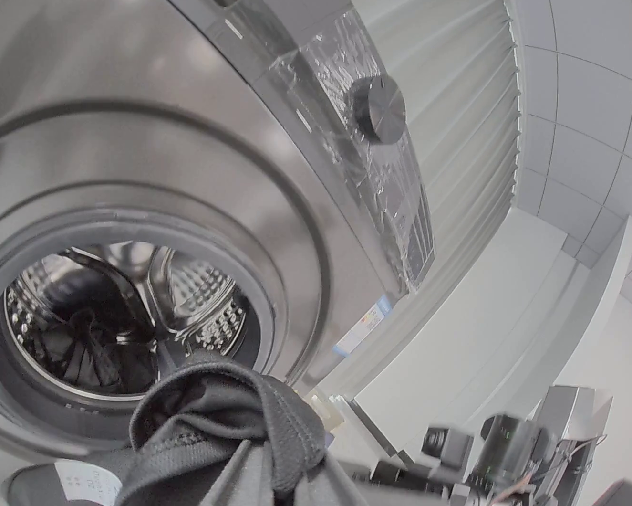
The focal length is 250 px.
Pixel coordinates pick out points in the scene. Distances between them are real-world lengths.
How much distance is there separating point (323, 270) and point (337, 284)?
0.033 metres

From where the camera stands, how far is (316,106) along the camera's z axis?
170 millimetres

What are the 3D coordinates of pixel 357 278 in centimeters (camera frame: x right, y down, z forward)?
(5.0, 3.0, 29.9)

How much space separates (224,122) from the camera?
145mm

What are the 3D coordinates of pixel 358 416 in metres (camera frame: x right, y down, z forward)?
(0.474, 1.607, 2.154)

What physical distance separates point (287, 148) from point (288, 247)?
9.0 centimetres

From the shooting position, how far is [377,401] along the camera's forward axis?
7.030ft

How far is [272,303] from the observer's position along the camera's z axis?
243 mm

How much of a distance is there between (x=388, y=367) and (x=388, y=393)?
25.2 centimetres

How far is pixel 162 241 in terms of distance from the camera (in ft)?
0.510

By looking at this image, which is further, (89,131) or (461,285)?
(461,285)

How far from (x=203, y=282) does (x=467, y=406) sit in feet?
8.249

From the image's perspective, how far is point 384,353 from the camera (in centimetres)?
223.7

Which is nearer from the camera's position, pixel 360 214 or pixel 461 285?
pixel 360 214

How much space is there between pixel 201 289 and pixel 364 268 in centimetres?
39.3

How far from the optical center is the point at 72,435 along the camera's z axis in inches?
6.04

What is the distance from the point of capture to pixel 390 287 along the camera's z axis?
1.171 ft

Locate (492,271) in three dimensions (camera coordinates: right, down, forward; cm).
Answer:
(179.7, 12.9, 227.9)

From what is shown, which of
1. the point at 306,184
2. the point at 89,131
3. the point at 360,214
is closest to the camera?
the point at 89,131

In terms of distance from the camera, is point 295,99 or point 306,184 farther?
point 306,184

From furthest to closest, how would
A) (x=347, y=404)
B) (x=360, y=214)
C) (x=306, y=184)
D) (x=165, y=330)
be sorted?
1. (x=347, y=404)
2. (x=165, y=330)
3. (x=360, y=214)
4. (x=306, y=184)

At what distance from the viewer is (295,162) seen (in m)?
0.186

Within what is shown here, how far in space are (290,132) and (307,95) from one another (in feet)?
0.095
